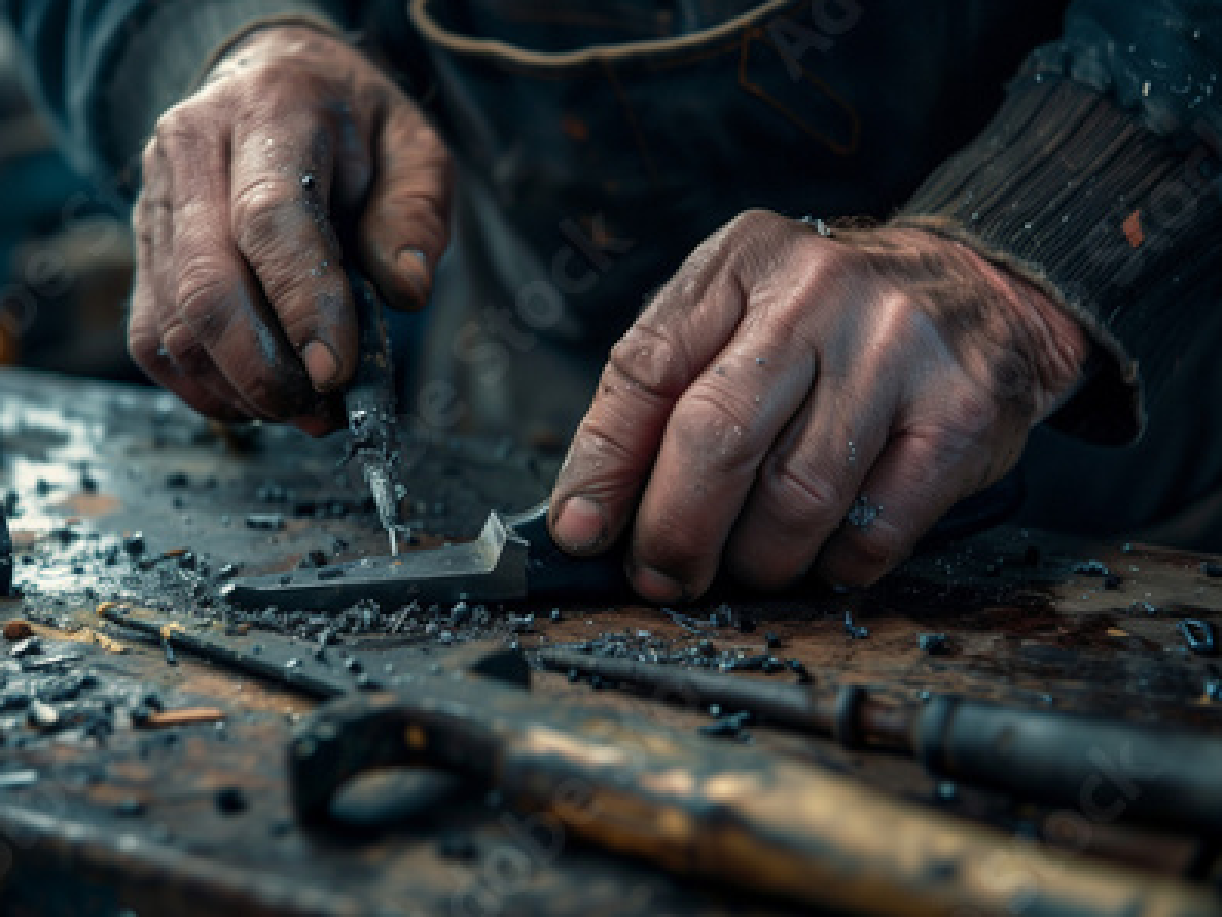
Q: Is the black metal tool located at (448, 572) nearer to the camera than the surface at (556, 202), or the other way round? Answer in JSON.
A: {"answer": "black metal tool located at (448, 572)"}
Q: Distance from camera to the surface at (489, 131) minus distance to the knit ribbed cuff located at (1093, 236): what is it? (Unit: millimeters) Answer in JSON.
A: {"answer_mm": 173}
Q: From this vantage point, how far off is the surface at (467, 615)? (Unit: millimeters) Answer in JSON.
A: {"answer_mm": 463}
